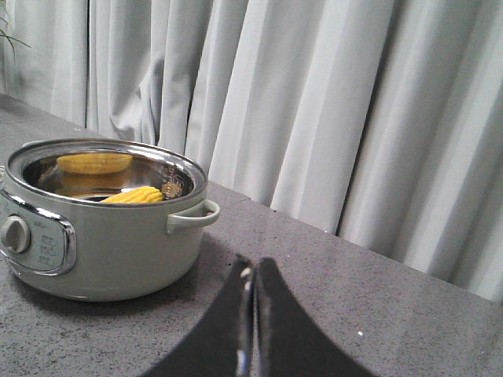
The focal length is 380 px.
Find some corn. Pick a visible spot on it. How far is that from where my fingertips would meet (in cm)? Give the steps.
Where the fingertips would meet: pixel (256, 284), depth ~ 11.7 cm
Corn: pixel (108, 162), depth ~ 57.7 cm
Ahead = object depth - fingertip depth = 57.7 - 11.7 = 46.0 cm
Right of the fingertips ~ -21.9 cm
Down from the fingertips ~ -5.8 cm
Straight-line distance = sqrt(ahead**2 + right**2 + down**2) = sqrt(46.0**2 + (-21.9)**2 + (-5.8)**2) = 51.3 cm
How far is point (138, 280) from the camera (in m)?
0.43
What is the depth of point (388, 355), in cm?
45.8
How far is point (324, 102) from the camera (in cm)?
69.3
